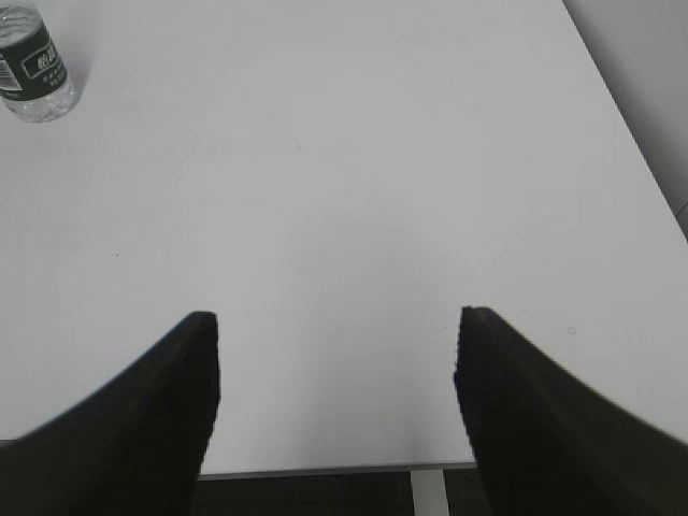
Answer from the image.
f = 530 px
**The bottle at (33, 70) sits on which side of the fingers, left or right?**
Pretty sure it's left.

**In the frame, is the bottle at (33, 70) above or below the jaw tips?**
The bottle at (33, 70) appears above the jaw tips in the frame.

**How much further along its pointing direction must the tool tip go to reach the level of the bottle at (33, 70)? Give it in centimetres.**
Roughly 36 centimetres ahead of the tips.

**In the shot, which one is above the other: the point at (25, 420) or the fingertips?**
In the shot, the fingertips are above the point at (25, 420).

